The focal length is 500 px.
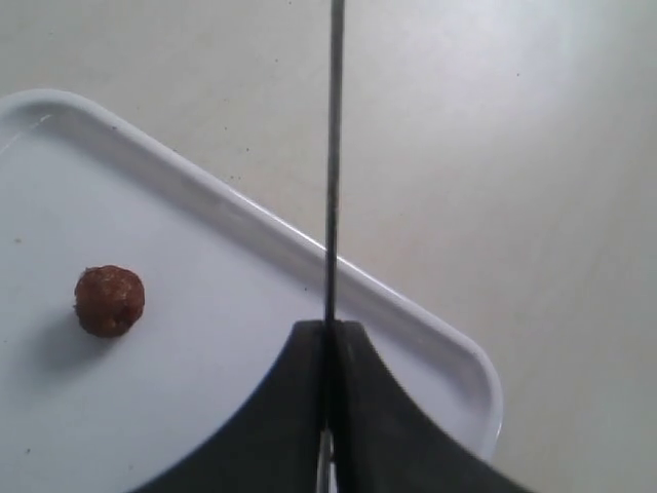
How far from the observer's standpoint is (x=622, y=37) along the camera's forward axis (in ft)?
1.24

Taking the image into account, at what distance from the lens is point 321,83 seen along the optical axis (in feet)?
0.91

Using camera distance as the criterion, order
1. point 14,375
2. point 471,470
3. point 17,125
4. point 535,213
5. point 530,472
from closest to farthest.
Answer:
1. point 471,470
2. point 14,375
3. point 17,125
4. point 530,472
5. point 535,213

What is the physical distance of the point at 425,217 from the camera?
273 millimetres

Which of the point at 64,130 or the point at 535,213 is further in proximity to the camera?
the point at 535,213

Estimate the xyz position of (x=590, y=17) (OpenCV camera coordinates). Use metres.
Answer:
(0.193, -0.150, 0.372)

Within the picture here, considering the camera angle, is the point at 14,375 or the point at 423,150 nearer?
the point at 14,375

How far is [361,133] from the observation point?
0.28 m

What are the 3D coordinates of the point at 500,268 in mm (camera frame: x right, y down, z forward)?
(96, 25, 280)

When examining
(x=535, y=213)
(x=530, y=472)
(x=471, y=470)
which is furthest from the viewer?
(x=535, y=213)

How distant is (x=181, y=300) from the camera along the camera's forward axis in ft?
0.71

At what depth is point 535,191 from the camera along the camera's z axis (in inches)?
12.01

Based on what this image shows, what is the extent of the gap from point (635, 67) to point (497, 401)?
277 millimetres

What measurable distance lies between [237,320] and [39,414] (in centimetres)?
7.9

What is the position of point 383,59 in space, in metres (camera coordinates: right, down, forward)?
(0.033, -0.096, 0.296)

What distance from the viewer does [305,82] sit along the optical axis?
0.894 ft

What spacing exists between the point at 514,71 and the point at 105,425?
0.992 feet

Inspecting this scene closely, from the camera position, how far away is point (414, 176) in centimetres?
27.8

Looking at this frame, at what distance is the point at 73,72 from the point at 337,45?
13.7cm

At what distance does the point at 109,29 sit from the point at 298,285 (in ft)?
0.50

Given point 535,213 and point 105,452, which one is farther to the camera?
point 535,213

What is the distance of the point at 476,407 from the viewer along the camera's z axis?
0.25 meters

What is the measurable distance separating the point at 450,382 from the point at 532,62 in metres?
0.22
